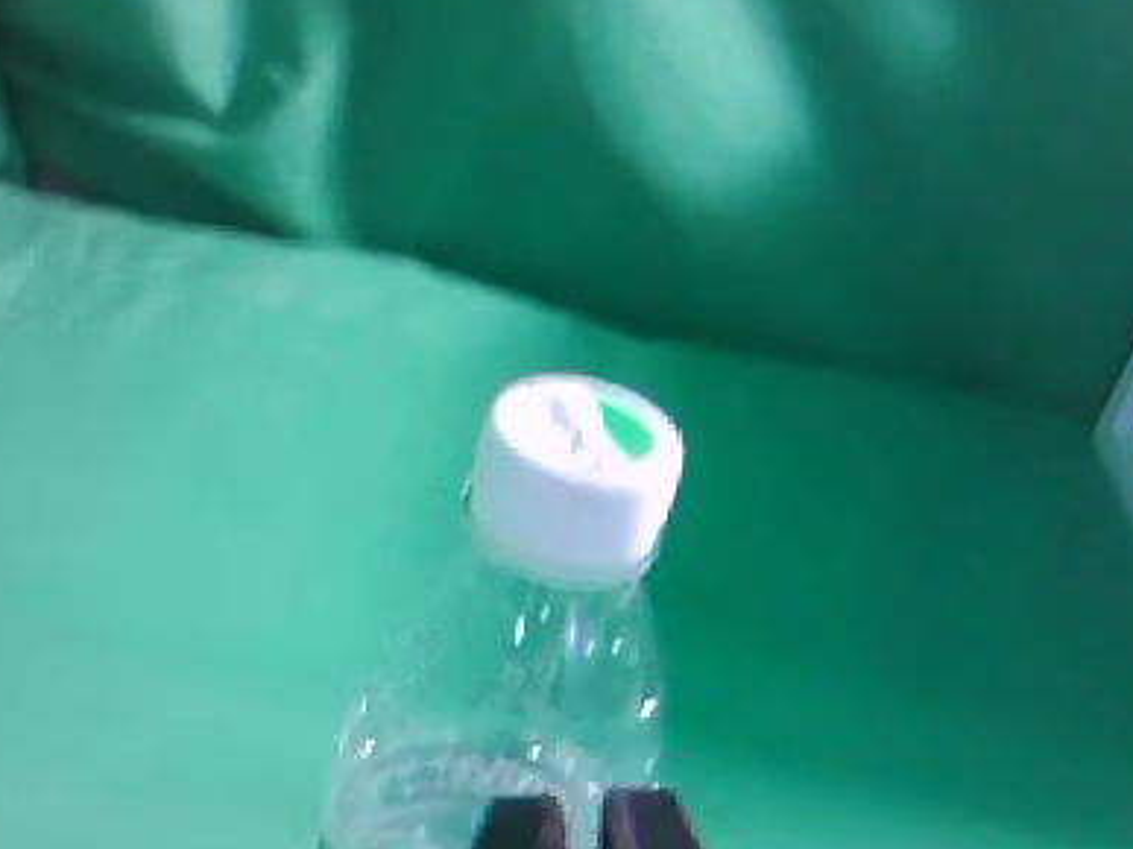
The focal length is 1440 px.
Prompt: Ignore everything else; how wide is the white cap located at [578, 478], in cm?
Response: Maybe 3.2 cm.

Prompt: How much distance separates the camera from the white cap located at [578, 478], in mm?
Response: I'd estimate 218 mm.

